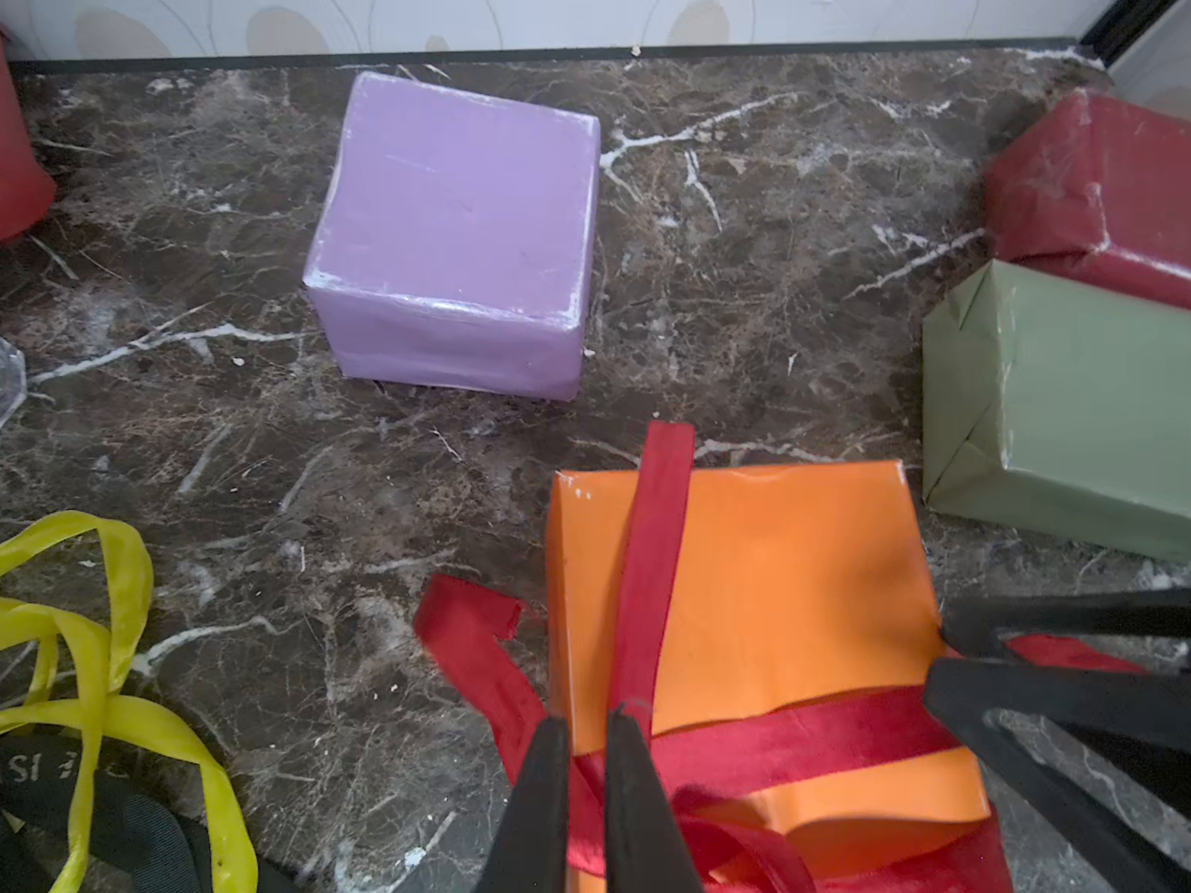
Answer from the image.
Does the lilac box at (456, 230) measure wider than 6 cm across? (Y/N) Y.
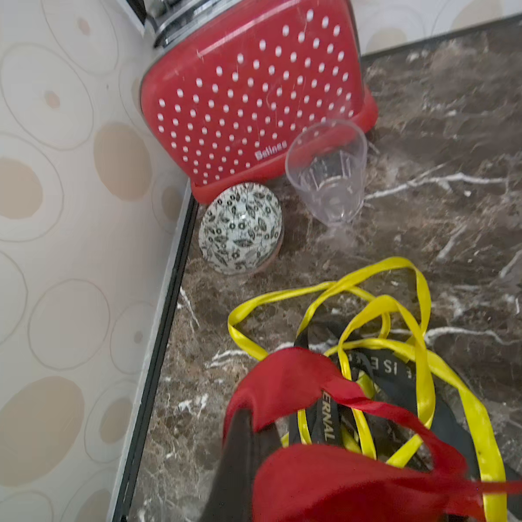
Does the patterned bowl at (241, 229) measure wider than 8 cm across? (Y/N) Y.
